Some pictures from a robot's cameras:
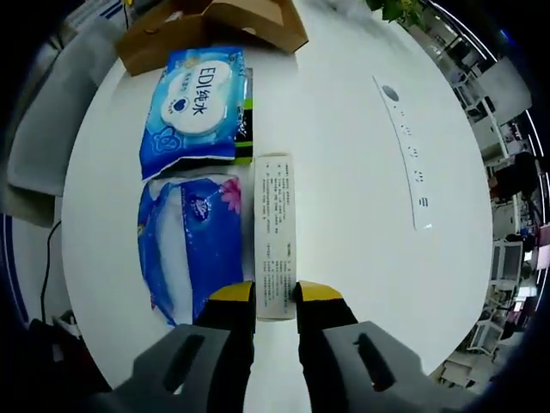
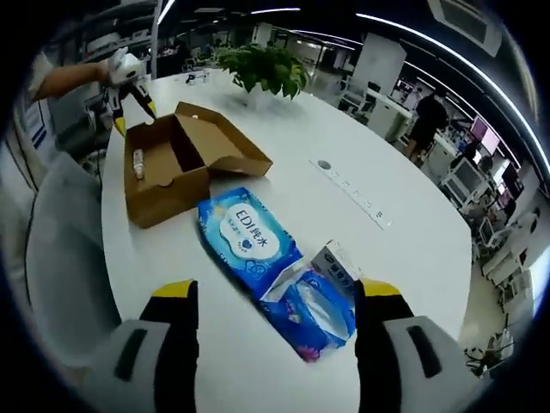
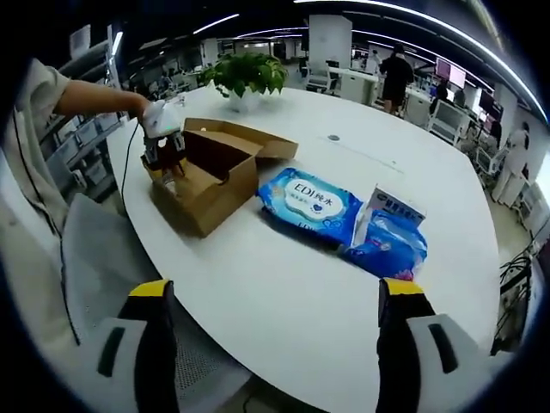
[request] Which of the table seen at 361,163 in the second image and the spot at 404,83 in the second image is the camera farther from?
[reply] The more distant is the spot at 404,83 in the second image.
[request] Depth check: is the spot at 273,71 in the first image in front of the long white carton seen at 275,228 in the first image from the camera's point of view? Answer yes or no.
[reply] no
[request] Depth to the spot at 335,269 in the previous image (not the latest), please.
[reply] Depth: 25.7 centimetres.
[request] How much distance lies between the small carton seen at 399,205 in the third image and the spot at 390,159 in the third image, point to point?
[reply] Around 27.1 centimetres, point to point.
